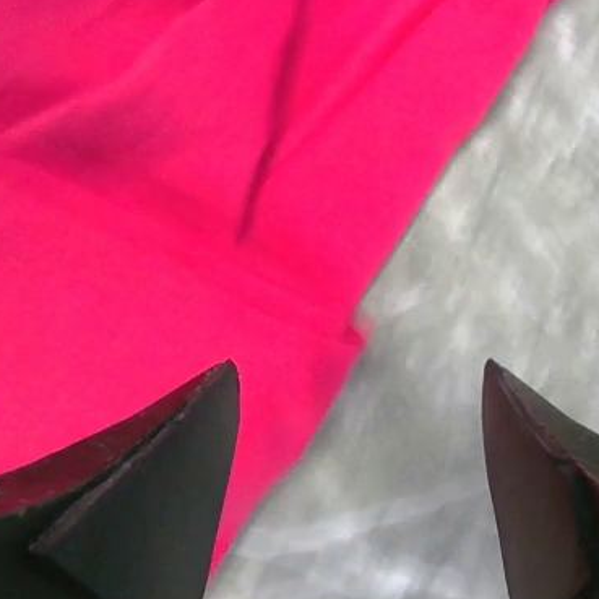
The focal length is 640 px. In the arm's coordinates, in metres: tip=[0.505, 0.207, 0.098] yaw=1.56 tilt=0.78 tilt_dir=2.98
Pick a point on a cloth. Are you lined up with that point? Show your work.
Cloth: pixel (148, 140)
Going straight down, the gripper lands at: (337, 334)
Gap right in the picture ≈ -0.057 m
Gap up in the picture ≈ 0.061 m
Picture right, in the arm's axes = (cos(yaw), sin(yaw)) = (cos(1.56), sin(1.56)) = (0.011, 1.000)
Picture up, in the arm's axes = (-sin(yaw), cos(yaw)) = (-1.000, 0.011)
Move = gap right × picture right + gap up × picture up = -0.057 × (0.011, 1.000) + 0.061 × (-1.000, 0.011) = (-0.062, -0.056) m
New position = tip + move = (0.505, 0.207) + (-0.062, -0.056) = (0.443, 0.151) m
Distance to move = √((-0.062)² + (-0.056)²) = 0.084 m
Lined up (within 0.02 m)? 0.084 ≥ 0.02, so no
